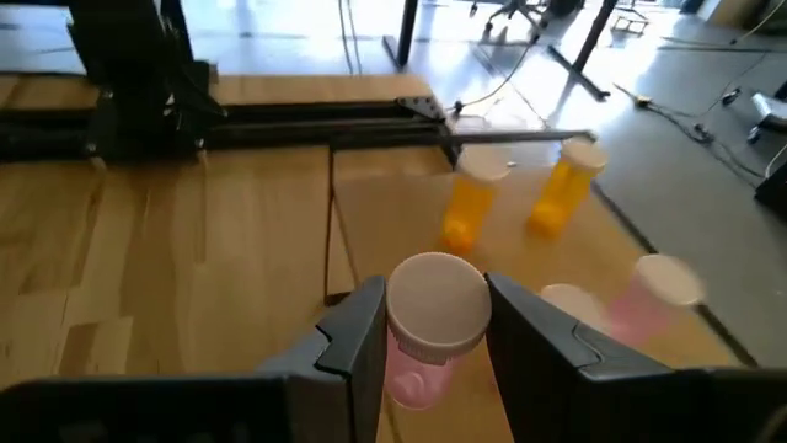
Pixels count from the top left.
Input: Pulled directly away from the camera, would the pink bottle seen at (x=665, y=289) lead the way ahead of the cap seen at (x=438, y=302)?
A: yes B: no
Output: A
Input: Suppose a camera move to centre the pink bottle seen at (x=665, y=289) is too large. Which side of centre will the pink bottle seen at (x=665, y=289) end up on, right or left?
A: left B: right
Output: A
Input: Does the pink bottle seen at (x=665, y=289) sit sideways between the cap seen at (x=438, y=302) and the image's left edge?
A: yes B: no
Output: B
